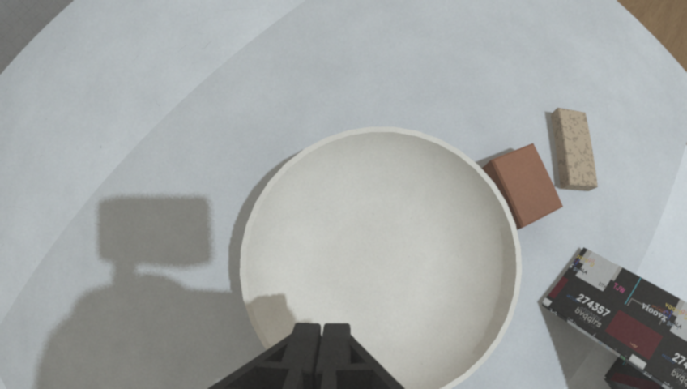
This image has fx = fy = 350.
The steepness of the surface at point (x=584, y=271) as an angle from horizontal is 46 degrees.
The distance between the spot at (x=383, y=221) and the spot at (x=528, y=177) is 3.4 inches.
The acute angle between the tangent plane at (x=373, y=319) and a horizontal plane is 0 degrees.
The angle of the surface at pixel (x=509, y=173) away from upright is 90 degrees.
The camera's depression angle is 76 degrees.
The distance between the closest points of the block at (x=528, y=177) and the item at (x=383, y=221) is 0.6 inches.
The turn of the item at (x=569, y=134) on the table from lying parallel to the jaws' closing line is 86 degrees.
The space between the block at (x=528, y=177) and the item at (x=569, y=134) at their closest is 0.6 inches.
